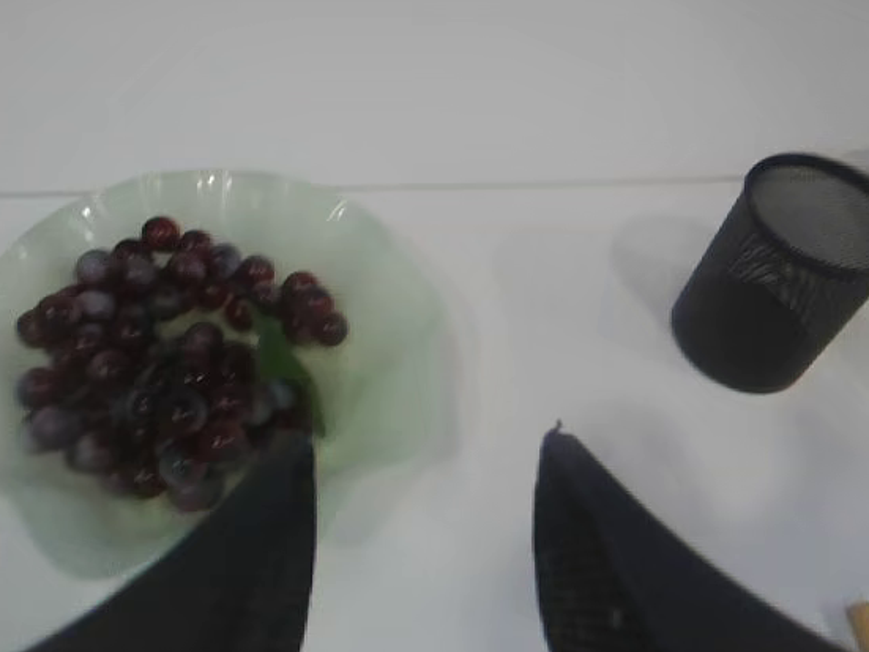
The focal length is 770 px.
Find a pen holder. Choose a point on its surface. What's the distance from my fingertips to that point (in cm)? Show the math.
Where the fingertips would meet: pixel (426, 488), depth ≈ 12.0 cm
Pen holder: pixel (790, 269), depth ≈ 36.8 cm
Ahead = object depth - fingertip depth = 36.8 - 12.0 = 24.8 cm
Right of the fingertips ≈ 17.6 cm
Down from the fingertips ≈ -3.9 cm
Straight-line distance = √(ahead² + right² + down²) = √(24.8² + 17.6² + (-3.9)²) = 30.7 cm
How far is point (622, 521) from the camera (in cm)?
9.1
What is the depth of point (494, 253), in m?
0.478
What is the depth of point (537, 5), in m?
0.673
